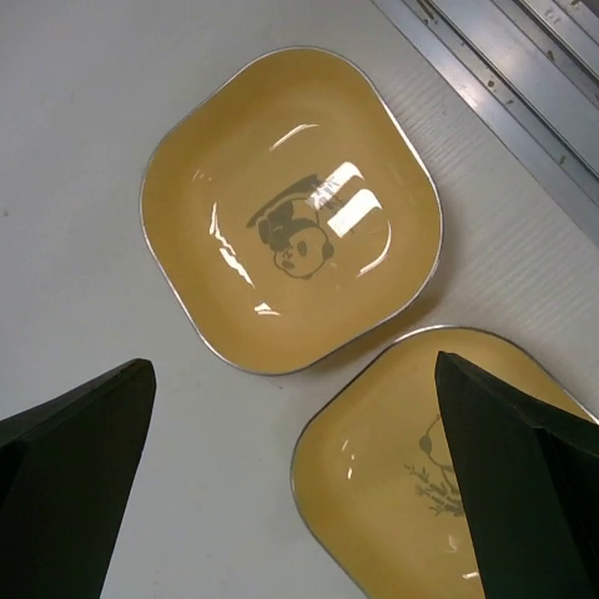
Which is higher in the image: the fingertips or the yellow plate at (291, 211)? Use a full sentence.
The yellow plate at (291, 211) is higher in the image.

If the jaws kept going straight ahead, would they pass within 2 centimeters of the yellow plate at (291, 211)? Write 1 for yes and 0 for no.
0

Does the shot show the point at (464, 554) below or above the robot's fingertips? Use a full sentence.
In the shot, the point at (464, 554) is below the robot's fingertips.

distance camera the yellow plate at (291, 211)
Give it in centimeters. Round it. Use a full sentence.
Seen from the camera, the yellow plate at (291, 211) lies at a depth of 27 centimeters.

